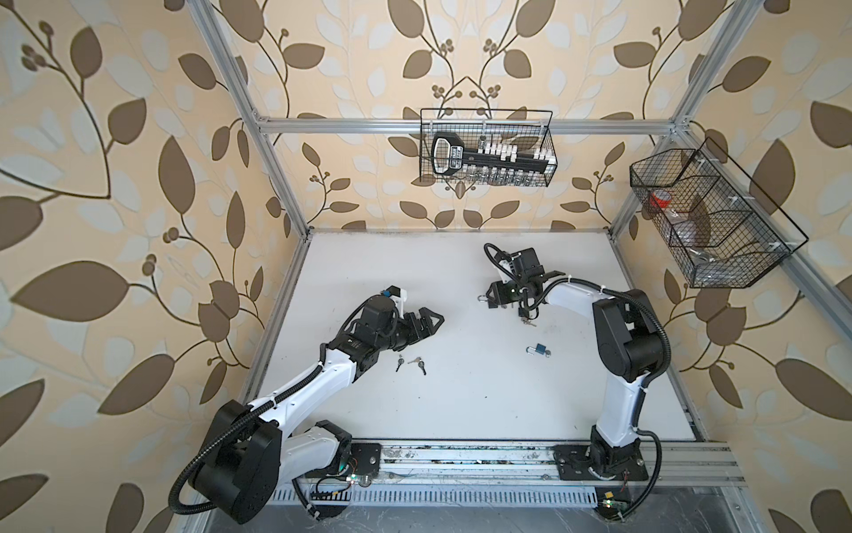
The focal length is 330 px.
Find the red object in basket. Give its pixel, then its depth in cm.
(659, 197), 88.8 cm
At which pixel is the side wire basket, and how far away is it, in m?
(723, 232), 0.743 m
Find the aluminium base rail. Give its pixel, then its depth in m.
(414, 472), 0.743 m
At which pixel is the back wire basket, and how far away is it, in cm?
(483, 147), 83.5 cm
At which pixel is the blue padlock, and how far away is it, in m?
(538, 349), 0.929 m
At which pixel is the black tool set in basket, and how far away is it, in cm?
(449, 155), 86.0 cm
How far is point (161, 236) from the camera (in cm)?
64.7
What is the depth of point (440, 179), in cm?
113.4
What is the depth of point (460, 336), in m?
0.972
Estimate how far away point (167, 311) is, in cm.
66.1
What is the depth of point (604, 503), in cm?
71.8
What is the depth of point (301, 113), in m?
0.932
